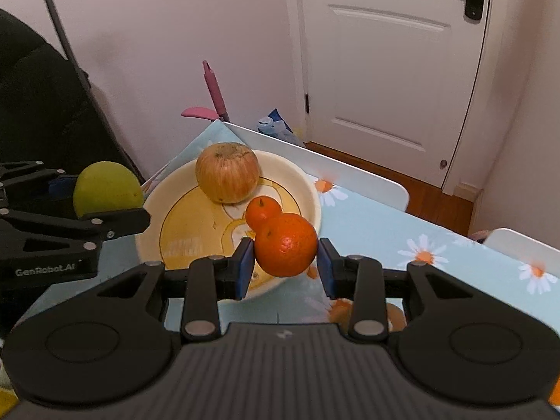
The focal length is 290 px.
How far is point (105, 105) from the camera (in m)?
0.655
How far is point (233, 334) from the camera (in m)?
0.055
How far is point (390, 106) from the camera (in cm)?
117.5
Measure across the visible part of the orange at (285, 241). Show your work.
Physical size: about 3.2 cm
Edge pixels: (285, 213), (285, 276)
Apparent size = 276 - 213 = 63 px
